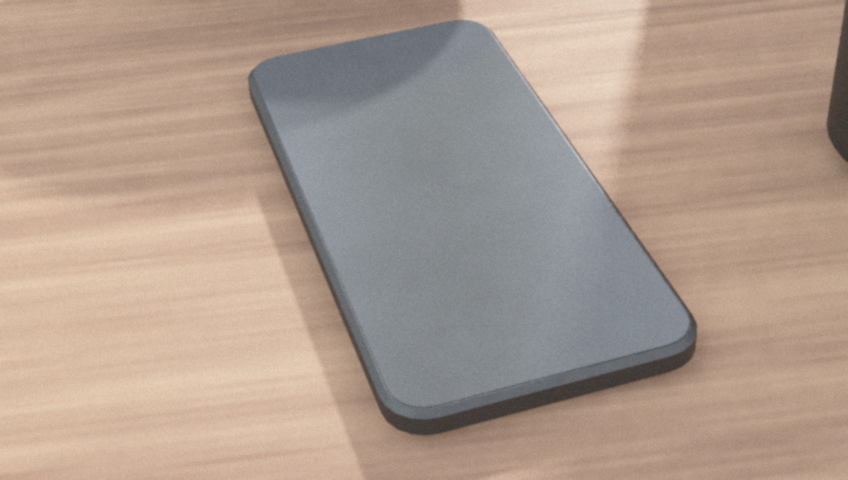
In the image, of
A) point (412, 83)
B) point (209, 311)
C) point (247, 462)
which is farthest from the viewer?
point (412, 83)

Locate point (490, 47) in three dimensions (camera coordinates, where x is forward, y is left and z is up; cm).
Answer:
(42.0, -1.9, 5.6)

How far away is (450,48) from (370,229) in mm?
85

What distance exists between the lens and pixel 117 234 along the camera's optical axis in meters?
0.373

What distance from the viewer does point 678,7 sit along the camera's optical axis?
0.448 m

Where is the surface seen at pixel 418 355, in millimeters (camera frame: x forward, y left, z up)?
(321, 1, -26)

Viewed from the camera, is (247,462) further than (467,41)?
No

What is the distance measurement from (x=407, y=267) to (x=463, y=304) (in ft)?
0.063

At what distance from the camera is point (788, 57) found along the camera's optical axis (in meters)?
0.423

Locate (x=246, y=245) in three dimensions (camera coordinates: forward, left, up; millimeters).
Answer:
(367, 45, -1)

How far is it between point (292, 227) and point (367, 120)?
0.133 ft

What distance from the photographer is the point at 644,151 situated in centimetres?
39.1

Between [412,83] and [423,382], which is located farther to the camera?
[412,83]

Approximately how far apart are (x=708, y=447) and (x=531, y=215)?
7.9 centimetres

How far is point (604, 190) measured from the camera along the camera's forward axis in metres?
0.367

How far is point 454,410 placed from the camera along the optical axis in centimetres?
30.9

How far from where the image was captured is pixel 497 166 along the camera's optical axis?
374 millimetres

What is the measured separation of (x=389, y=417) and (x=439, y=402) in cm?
1.2

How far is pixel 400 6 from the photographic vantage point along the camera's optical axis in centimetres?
45.7

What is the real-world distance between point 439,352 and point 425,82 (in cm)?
11.0

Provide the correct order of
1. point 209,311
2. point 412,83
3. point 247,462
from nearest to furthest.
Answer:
1. point 247,462
2. point 209,311
3. point 412,83

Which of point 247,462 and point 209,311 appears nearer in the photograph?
point 247,462

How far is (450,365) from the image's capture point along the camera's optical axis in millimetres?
318
